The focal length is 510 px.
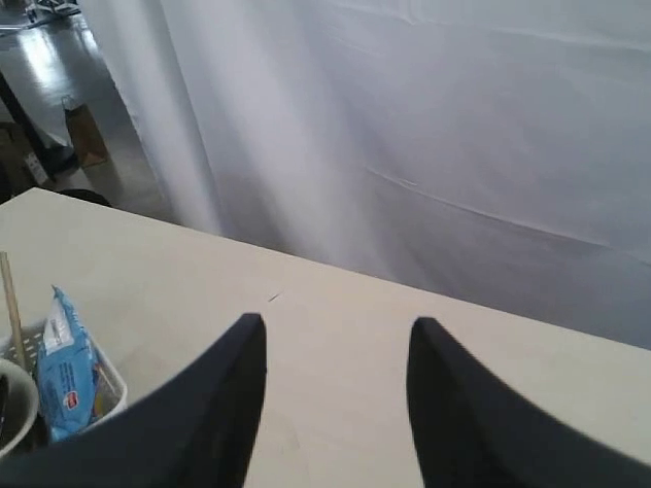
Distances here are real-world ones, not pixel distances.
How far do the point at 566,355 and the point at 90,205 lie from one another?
2.294 ft

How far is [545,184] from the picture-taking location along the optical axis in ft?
2.323

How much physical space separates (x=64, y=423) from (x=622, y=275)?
0.705 meters

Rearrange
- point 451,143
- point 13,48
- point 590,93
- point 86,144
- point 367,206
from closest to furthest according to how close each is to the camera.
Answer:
point 590,93, point 451,143, point 367,206, point 86,144, point 13,48

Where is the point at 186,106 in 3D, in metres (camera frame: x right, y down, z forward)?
(-0.273, -0.272, 0.994)

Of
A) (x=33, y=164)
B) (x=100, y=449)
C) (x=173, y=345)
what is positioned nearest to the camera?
(x=100, y=449)

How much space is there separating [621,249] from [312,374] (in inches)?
19.23

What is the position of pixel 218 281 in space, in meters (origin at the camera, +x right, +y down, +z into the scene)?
(-0.127, 0.045, 0.605)

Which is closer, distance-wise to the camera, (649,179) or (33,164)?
(649,179)

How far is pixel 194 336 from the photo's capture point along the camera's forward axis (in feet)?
1.764

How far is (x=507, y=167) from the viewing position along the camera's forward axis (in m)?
0.723

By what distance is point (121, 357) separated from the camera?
20.79 inches

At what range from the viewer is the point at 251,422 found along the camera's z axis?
4.16 inches

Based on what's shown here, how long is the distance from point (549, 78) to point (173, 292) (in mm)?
523

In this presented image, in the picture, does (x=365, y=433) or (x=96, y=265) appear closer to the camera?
(x=365, y=433)

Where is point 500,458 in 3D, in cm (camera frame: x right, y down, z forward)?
(2.1, 2.6, 6.4)

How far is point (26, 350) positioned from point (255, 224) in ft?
2.126

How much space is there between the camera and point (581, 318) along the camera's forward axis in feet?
2.639

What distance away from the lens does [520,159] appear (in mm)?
705

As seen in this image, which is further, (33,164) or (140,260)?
(33,164)

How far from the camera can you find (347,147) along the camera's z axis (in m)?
0.861

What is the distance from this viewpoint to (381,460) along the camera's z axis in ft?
1.315

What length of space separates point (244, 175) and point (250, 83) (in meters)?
0.200
